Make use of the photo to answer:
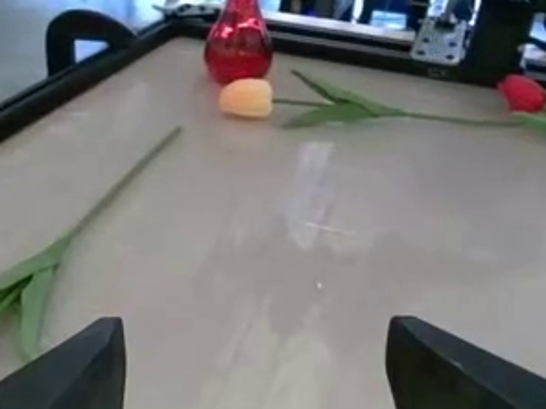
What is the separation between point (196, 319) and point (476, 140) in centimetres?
33.9

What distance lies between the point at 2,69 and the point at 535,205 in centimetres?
303.7

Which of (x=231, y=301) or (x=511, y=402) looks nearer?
(x=511, y=402)

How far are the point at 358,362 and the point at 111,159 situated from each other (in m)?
0.256

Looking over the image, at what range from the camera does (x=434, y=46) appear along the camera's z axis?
2.357ft

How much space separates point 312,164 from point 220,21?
0.207m

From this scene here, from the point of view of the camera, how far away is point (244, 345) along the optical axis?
0.305m

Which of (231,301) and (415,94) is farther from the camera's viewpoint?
(415,94)

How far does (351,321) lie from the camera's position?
13.00 inches

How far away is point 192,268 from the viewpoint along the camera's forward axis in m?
0.354

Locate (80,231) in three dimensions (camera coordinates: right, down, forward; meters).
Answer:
(-0.125, 0.017, 0.373)

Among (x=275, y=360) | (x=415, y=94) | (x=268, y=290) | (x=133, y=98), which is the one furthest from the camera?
(x=415, y=94)

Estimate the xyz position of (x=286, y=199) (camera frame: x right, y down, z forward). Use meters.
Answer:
(0.008, -0.003, 0.433)

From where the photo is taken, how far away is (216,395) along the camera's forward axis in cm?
27.4

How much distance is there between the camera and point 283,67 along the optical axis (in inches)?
26.63

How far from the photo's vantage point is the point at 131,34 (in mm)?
642

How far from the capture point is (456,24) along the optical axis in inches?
30.60

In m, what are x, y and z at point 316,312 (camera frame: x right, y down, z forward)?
(0.023, 0.060, 0.333)

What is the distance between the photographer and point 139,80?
0.606 m

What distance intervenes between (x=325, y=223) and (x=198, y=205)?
8.8 cm

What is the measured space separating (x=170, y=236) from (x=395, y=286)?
141mm

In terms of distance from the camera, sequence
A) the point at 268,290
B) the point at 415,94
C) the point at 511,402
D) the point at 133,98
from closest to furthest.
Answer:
1. the point at 511,402
2. the point at 268,290
3. the point at 133,98
4. the point at 415,94
